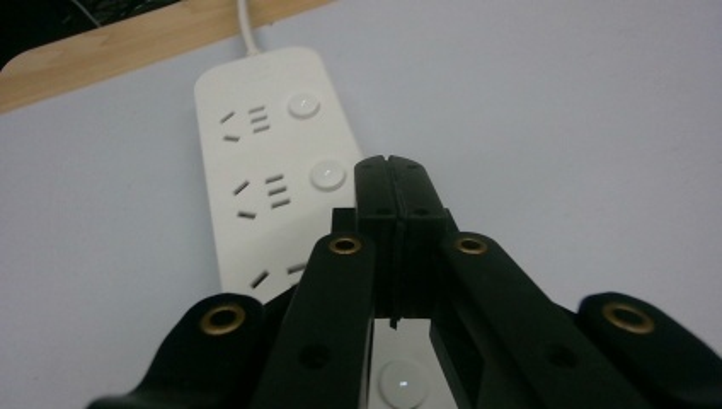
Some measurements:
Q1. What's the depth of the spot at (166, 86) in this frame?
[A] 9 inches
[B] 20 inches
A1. A

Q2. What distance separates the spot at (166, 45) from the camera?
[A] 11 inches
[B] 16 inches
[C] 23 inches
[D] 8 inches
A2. A

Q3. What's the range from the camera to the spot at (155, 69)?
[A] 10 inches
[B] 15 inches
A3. A

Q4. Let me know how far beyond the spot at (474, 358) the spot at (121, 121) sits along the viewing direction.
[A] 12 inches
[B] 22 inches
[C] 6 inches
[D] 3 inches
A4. C

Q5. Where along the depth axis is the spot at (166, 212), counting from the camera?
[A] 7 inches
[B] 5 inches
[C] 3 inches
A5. A

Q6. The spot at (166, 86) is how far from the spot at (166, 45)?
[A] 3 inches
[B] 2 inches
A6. A

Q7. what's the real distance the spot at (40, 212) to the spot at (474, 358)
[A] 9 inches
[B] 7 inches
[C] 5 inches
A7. A

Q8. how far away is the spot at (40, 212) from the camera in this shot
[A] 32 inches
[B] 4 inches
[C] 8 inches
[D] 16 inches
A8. C

